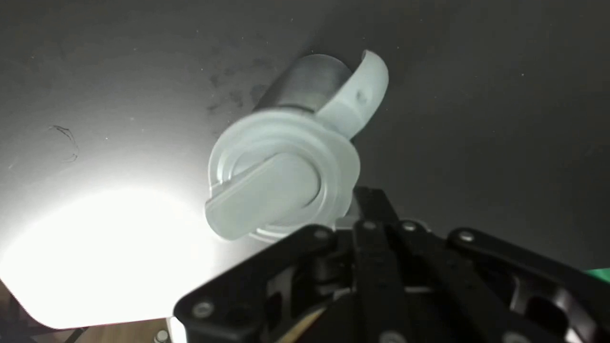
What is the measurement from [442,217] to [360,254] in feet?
1.38

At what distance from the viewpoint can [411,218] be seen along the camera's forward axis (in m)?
0.49

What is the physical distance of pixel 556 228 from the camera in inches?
18.46

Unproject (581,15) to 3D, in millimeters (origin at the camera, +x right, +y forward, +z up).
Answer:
(278, 355, 160)

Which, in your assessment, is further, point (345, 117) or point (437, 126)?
point (437, 126)

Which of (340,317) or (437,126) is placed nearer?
(340,317)

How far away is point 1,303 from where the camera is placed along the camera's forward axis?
1.84 meters

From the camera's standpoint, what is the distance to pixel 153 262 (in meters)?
0.60

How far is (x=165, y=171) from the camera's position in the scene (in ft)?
1.68

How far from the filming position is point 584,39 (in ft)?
1.20

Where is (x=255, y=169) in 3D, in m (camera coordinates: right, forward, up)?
(-0.030, 0.202, 0.002)

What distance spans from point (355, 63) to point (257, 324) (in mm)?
366

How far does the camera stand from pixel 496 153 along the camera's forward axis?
43.2 centimetres

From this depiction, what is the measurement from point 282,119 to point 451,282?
0.439 feet

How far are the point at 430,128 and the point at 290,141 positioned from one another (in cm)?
28.0

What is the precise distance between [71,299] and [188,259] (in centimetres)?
28.5

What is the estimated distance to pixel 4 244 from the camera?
628 mm

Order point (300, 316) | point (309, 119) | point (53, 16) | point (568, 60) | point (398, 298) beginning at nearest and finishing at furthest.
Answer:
point (398, 298) → point (300, 316) → point (309, 119) → point (568, 60) → point (53, 16)

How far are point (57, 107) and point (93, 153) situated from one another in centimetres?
7.6

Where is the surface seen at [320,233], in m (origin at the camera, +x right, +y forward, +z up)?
(0.004, 0.120, -0.021)

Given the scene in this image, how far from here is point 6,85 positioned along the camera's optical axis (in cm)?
48.3

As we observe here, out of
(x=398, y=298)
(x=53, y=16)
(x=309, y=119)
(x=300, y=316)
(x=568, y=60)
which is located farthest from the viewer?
(x=53, y=16)
